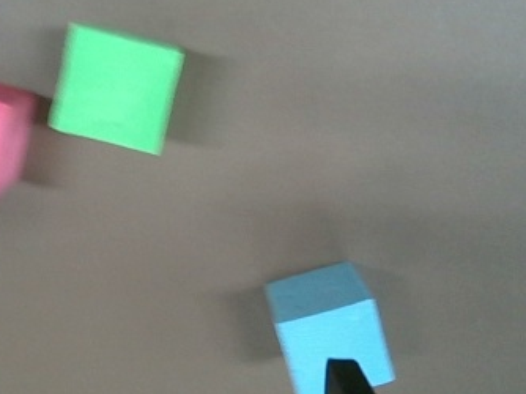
Input: To reach the light blue block at (326, 319), which way would the green block at (117, 76) need to slide across the image, right or left?
Output: Right
Input: Would the gripper's fingertips be short of the light blue block at (326, 319) after a 0.36 m push forward? (Y/N)
Output: N
Input: Compared to the light blue block at (326, 319), which way vertically is the green block at (117, 76) in the image, down or up?
Output: Up
